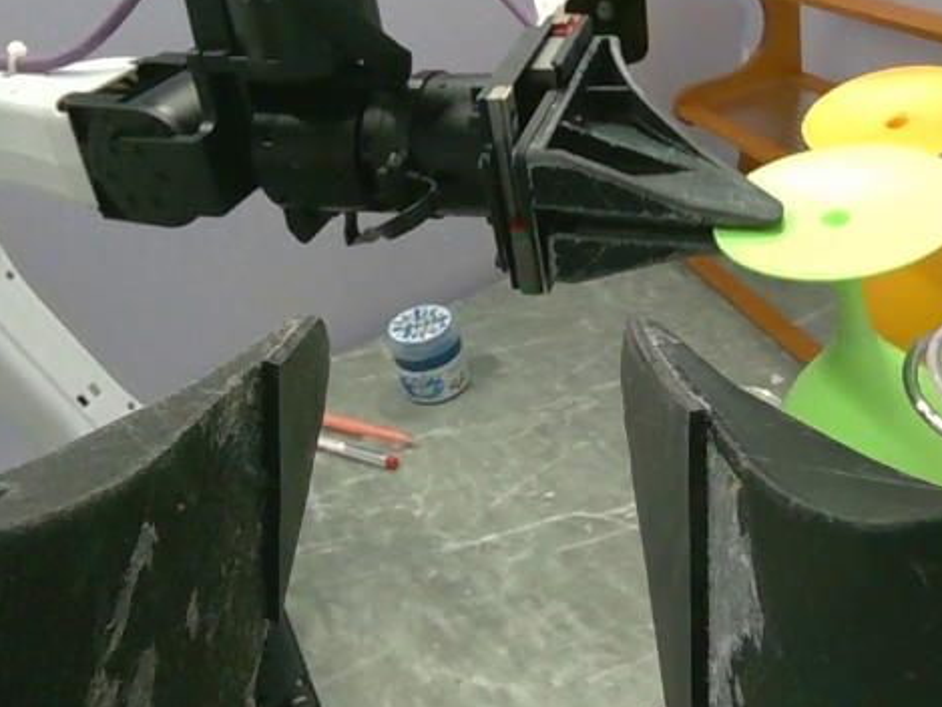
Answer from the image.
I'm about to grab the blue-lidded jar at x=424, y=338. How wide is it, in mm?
Roughly 60 mm.
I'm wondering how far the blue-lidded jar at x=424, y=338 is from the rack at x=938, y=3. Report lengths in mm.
Roughly 494 mm.
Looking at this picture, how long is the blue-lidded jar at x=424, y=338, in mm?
Roughly 88 mm.
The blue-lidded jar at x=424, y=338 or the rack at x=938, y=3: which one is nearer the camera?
The rack.
